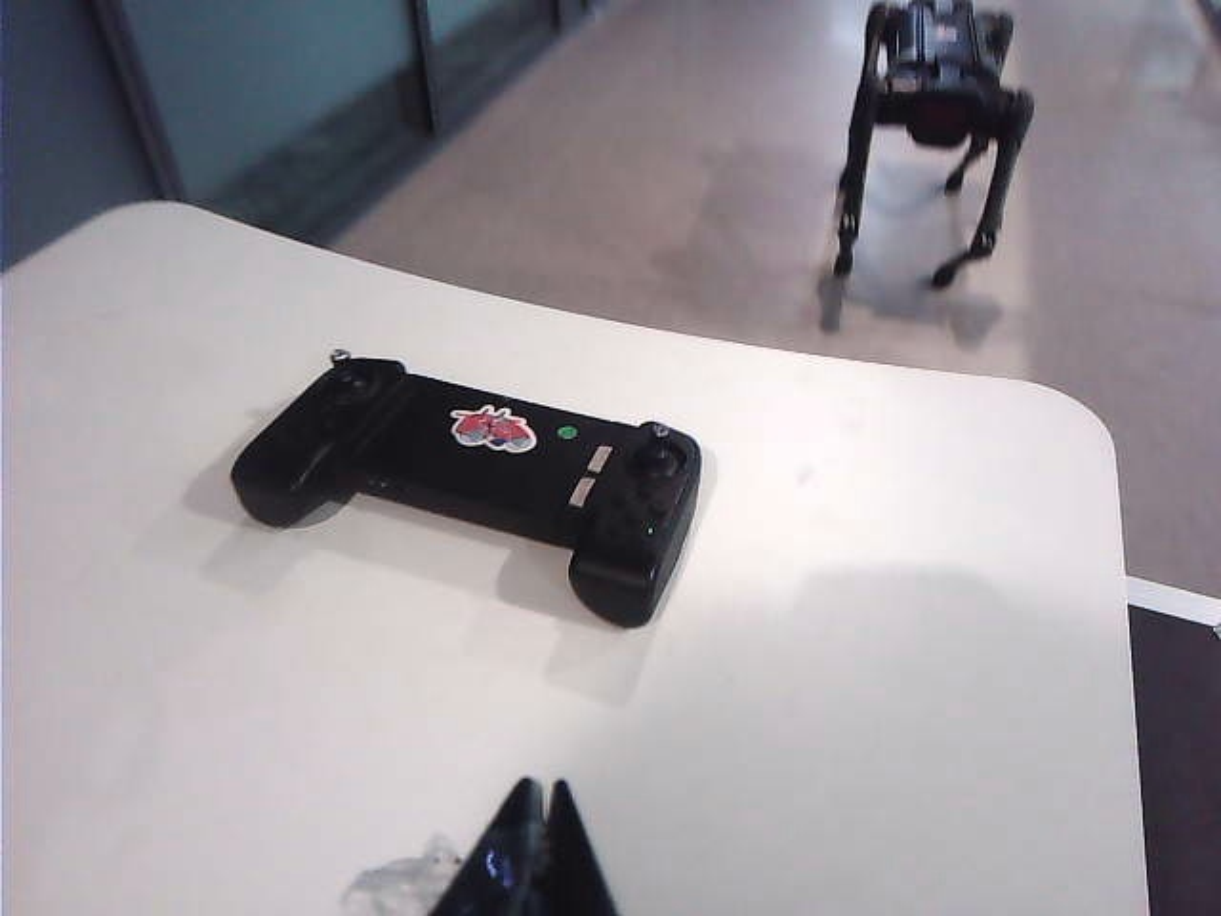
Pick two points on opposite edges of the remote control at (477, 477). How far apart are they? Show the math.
True size ≈ 21.2 cm
Opposite edges: (277, 419), (683, 537)
Size in pixels = sqrt((683 - 277)^2 + (537 - 419)^2) = 423 px
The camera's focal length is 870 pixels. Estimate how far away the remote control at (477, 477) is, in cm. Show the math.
Depth = focal length * true size / size in pixels = 870 * 21.2 / 423 = 43.6 cm
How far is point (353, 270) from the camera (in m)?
0.62
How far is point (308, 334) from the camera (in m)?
0.56
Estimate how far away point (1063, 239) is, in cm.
207.6
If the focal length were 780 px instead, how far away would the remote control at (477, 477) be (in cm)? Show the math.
Depth = focal length * true size / size in pixels = 780 * 21.2 / 423 = 39.1 cm
